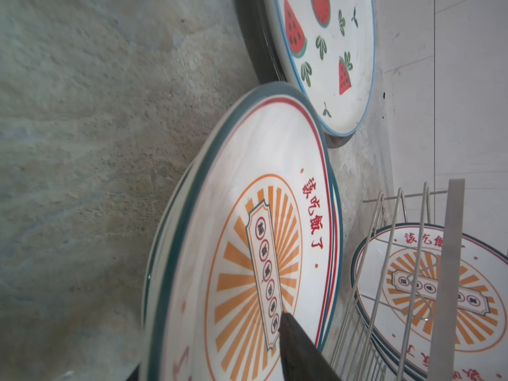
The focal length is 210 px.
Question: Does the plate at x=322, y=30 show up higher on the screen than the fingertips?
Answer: Yes.

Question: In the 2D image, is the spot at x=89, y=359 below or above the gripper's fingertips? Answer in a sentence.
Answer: The spot at x=89, y=359 appears below the gripper's fingertips in the 2D image.

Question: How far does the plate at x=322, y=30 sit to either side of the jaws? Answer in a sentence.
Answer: Laterally, the plate at x=322, y=30 lies away from the gripper tips by 3.3 inches to the right.

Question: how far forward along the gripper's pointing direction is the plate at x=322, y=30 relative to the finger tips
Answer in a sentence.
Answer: Looking down the gripper's axis, the fingertips are behind the plate at x=322, y=30 by 6.9 inches.

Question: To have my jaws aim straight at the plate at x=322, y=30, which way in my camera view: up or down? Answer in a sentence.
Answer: To line up on the plate at x=322, y=30, the camera view shows the gripper should go up.

